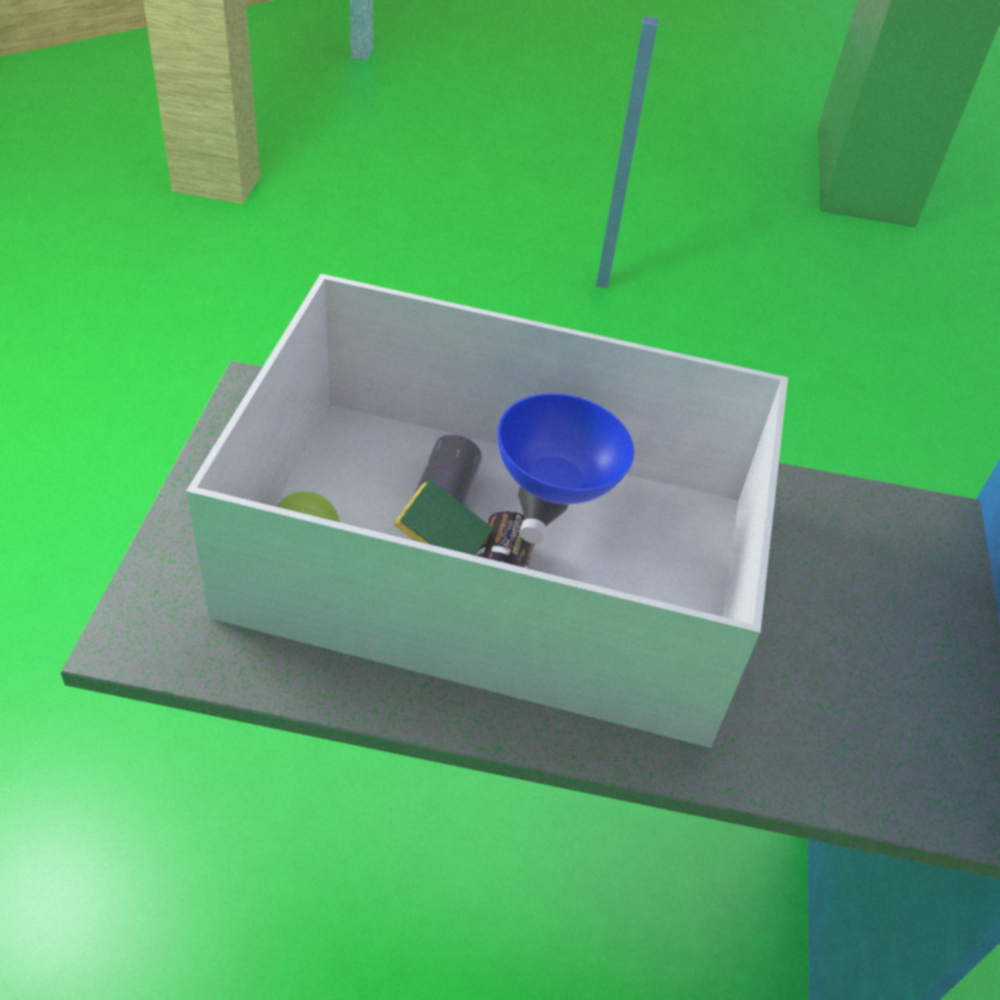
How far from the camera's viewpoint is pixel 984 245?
141.16 inches

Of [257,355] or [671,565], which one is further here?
[257,355]

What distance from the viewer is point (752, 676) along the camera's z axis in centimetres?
132.8

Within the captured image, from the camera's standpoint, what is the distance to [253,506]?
1.153 m

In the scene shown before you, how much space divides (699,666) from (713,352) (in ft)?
6.767

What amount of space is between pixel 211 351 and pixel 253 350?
0.353 feet

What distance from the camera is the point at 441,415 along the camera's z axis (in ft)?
5.064

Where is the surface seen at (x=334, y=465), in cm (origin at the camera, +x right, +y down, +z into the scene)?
(-22.2, -4.6, 150.2)

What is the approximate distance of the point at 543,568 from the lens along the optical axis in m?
1.411

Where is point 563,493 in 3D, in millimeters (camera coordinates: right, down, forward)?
(72, -7, 1262)

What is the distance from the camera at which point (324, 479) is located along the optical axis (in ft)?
4.866

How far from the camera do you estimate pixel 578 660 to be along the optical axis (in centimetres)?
120.2

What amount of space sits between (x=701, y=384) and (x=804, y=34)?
147.09 inches

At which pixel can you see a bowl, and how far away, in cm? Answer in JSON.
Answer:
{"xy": [564, 447], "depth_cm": 138.4}

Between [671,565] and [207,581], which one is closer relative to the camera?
[207,581]

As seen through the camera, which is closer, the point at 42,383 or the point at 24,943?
the point at 24,943

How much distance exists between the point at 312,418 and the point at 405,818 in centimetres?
90.7

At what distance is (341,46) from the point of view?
13.593 feet
